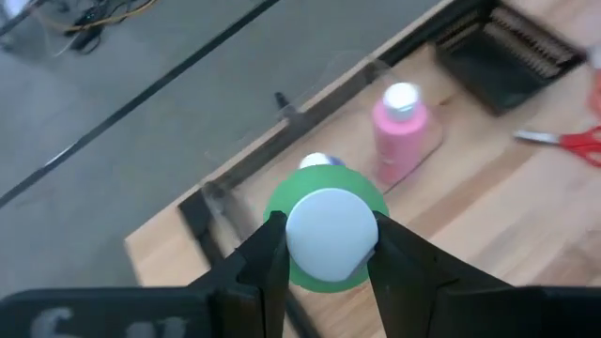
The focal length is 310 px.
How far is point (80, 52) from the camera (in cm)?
221.3
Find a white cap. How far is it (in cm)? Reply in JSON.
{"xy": [331, 224], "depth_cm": 8.9}
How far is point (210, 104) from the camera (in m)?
1.675
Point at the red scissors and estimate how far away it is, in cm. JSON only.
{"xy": [580, 144], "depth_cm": 37.3}
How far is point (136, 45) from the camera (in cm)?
207.3
